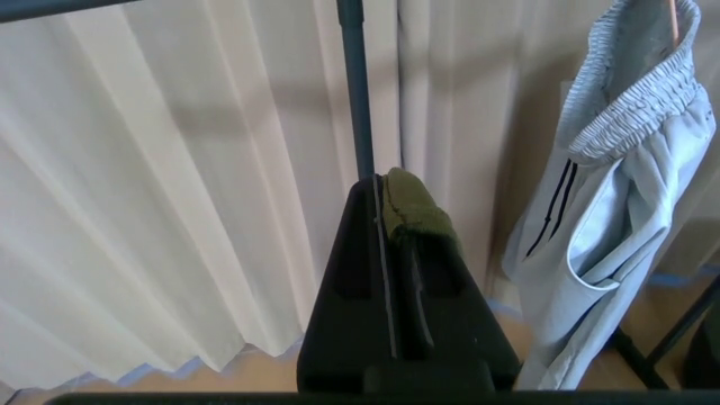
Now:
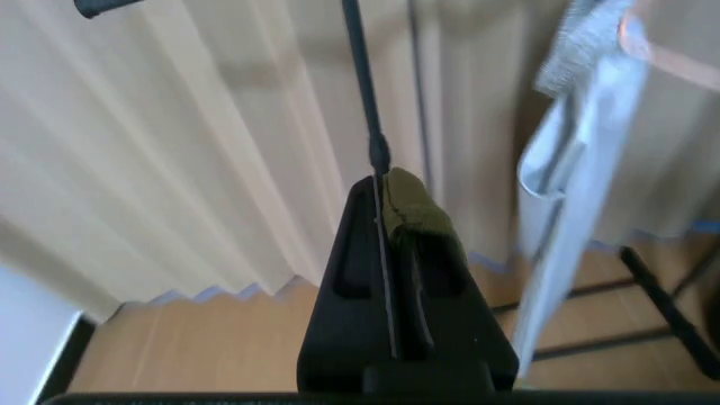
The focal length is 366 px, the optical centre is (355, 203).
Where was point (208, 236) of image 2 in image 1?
[142, 306]
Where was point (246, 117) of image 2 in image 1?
[201, 168]
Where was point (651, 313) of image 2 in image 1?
[630, 378]
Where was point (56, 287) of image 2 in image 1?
out of view
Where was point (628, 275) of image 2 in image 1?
hidden
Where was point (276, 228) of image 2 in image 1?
[227, 295]
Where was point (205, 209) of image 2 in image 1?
[140, 275]
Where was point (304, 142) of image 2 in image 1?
[267, 197]
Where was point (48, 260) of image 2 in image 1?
out of view
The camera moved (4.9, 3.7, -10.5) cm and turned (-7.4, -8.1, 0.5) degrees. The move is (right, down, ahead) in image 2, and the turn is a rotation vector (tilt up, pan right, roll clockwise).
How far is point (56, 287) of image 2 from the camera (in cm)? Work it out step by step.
In image 1: out of view, so can't triangulate
Depth: about 129.1 cm
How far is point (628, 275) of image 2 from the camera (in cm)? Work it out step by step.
In image 1: hidden, so can't triangulate
Depth: about 115.4 cm
